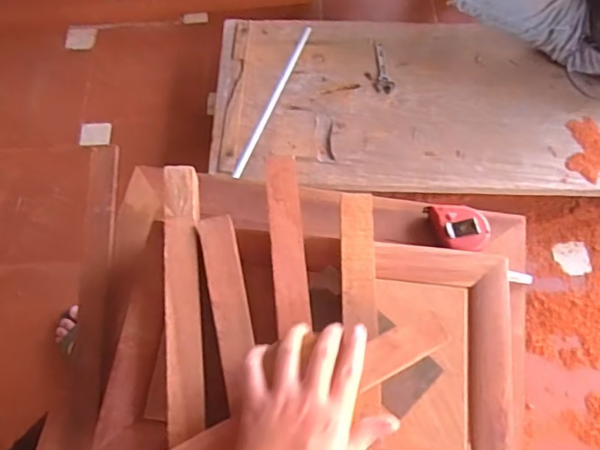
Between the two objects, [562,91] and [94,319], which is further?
[562,91]

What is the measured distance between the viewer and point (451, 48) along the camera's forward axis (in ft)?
3.97

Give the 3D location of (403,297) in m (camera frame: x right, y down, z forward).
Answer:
(0.101, 0.070, 0.520)

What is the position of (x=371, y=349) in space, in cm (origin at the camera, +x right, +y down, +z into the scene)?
(5.9, 10.4, 44.2)

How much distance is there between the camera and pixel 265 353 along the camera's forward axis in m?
0.45

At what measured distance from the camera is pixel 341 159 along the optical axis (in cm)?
110.4

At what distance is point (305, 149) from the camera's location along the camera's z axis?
1114mm

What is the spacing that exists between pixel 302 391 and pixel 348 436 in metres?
0.05

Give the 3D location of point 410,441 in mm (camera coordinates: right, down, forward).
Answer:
(98, 194, 477)

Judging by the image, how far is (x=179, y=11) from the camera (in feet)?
4.88

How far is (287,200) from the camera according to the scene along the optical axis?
0.54 meters

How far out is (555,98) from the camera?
3.758 ft

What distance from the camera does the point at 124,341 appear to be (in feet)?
1.69

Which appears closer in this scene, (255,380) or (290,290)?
(255,380)

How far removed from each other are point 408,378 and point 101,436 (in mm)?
284

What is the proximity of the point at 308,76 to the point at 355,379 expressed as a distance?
0.91 meters

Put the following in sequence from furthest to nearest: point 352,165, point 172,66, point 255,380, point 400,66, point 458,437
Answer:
point 172,66, point 400,66, point 352,165, point 458,437, point 255,380

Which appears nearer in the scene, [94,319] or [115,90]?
[94,319]

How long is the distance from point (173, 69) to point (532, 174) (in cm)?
89.2

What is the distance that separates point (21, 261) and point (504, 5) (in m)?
1.15

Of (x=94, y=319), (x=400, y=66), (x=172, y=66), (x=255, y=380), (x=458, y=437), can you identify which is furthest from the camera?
(x=172, y=66)

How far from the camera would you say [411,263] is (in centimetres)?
53.6

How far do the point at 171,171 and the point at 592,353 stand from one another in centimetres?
89.8
